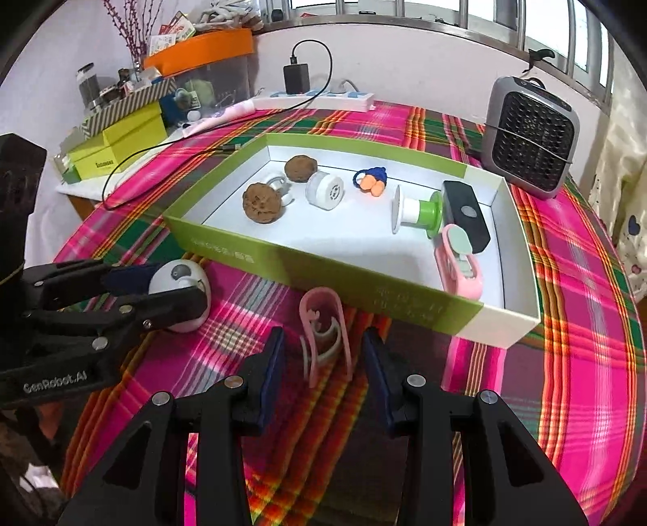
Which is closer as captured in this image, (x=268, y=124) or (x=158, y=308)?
(x=158, y=308)

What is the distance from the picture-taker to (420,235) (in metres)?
0.17

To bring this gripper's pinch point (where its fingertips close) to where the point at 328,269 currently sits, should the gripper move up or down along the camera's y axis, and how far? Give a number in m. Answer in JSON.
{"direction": "up", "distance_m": 0.037}

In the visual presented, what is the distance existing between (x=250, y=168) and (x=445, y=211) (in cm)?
18.3

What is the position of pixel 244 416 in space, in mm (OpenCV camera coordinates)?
(-24, 45, 65)

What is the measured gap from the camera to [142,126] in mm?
329

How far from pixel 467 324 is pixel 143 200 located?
1.103 feet

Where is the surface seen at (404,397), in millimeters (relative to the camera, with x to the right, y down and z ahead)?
(28, 42, 72)

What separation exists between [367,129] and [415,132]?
71 mm

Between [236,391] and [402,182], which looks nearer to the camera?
[236,391]

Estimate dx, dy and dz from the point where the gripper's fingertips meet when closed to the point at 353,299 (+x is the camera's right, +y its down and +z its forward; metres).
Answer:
(0.016, -0.021, 0.002)

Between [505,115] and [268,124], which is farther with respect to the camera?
[268,124]

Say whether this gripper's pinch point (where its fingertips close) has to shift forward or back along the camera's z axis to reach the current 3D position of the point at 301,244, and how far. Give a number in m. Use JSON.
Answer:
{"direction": "forward", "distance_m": 0.040}

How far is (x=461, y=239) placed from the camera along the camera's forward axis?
0.438ft

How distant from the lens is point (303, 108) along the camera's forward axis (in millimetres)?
398

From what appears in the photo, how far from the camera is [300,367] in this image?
119 mm

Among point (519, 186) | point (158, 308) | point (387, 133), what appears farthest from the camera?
point (387, 133)

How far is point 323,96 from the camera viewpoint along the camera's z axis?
378mm

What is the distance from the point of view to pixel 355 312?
0.14m

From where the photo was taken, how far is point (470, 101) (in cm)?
38.0

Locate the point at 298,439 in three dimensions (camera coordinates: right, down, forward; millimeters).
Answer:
(-11, 77, 96)

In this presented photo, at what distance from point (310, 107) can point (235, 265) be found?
1.269 feet

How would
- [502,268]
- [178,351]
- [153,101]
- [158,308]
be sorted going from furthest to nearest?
[153,101] → [502,268] → [178,351] → [158,308]

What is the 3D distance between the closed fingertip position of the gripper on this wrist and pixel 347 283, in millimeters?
33

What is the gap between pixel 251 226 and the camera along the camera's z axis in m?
0.18

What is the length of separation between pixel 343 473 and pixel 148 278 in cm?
15.9

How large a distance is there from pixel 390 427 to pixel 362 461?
43 millimetres
